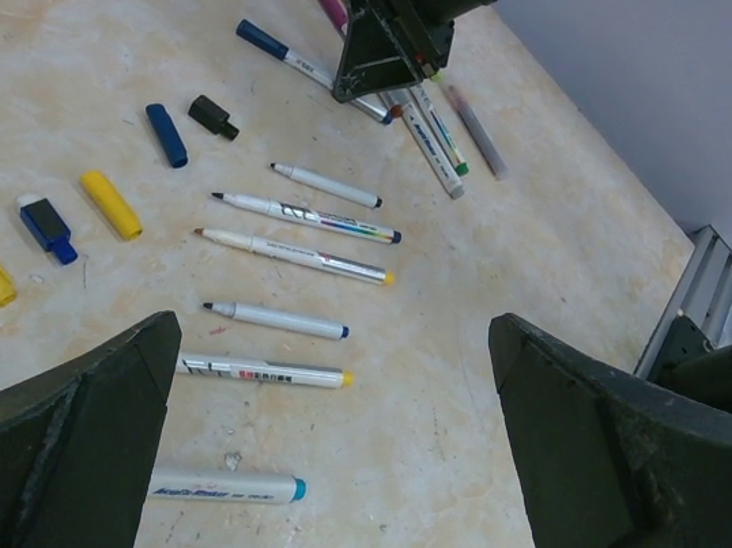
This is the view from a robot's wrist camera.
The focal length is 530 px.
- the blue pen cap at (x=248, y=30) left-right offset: left by 0.068 meters
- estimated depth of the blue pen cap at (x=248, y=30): 0.402 meters
